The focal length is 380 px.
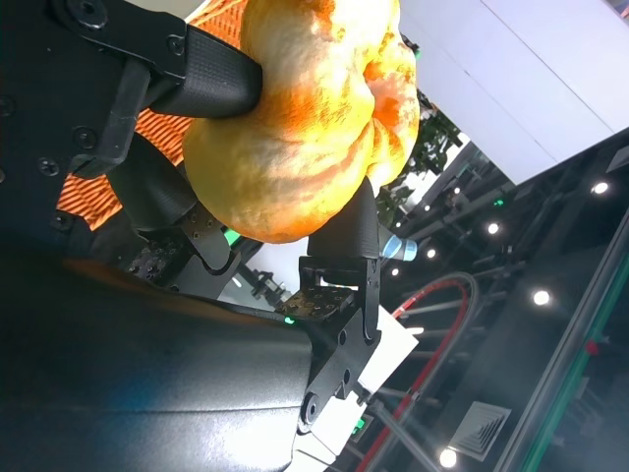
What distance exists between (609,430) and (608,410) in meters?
0.132

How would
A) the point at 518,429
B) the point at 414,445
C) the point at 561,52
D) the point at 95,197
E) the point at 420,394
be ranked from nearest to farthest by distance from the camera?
the point at 95,197
the point at 414,445
the point at 561,52
the point at 518,429
the point at 420,394

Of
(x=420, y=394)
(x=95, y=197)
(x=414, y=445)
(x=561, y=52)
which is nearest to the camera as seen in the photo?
(x=95, y=197)

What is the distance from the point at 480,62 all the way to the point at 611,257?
6.653 ft

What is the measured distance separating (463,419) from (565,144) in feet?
8.200

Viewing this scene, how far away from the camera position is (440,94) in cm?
266.3

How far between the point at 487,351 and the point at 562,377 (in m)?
1.047

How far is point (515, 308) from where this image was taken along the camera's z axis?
12.703 feet

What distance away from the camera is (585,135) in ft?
7.245

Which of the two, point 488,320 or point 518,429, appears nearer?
point 518,429

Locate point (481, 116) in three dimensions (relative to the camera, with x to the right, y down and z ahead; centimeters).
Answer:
(109.2, -80.4, 257.1)

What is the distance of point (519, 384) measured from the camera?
316.0 cm

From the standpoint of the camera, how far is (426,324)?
5.230 meters

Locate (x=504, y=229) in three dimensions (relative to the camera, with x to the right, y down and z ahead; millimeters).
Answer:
(2503, -75, 5147)

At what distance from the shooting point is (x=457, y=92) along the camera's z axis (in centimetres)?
256.3

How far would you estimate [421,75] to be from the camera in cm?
266.4

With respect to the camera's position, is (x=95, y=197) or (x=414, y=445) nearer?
(x=95, y=197)

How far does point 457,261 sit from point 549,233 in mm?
1391

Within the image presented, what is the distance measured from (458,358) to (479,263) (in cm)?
142.8

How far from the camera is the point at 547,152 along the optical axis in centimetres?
243.1

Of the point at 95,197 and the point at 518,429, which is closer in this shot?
the point at 95,197

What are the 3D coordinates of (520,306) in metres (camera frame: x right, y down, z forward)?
(2.016, 0.716, 3.812)

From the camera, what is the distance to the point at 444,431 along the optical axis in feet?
11.598
